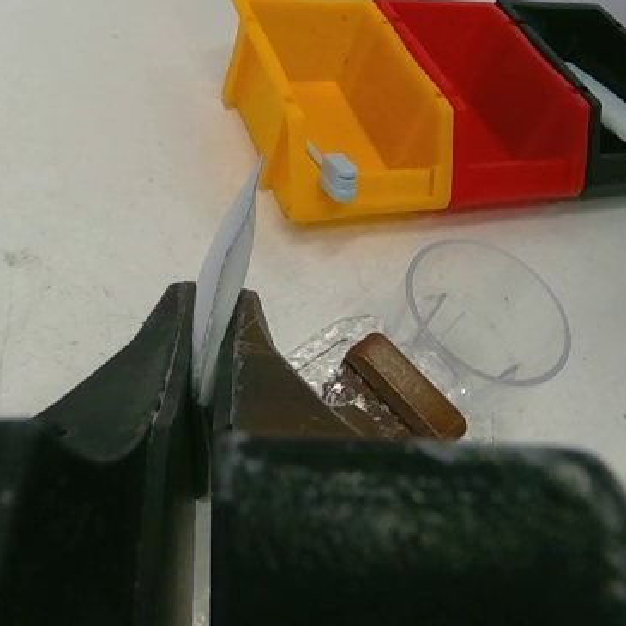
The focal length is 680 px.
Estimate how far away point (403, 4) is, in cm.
53.9
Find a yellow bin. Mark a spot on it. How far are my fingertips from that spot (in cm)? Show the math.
Where the fingertips would meet: pixel (213, 303), depth: about 14.9 cm
Yellow bin: pixel (321, 79), depth: about 57.5 cm
Ahead = object depth - fingertip depth = 57.5 - 14.9 = 42.6 cm
Right of the fingertips: about 7.8 cm
Down from the fingertips: about -14.1 cm
Total distance = sqrt(ahead^2 + right^2 + down^2) = sqrt(42.6^2 + 7.8^2 + (-14.1)^2) = 45.5 cm
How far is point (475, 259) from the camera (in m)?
0.35
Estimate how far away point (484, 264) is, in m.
0.35
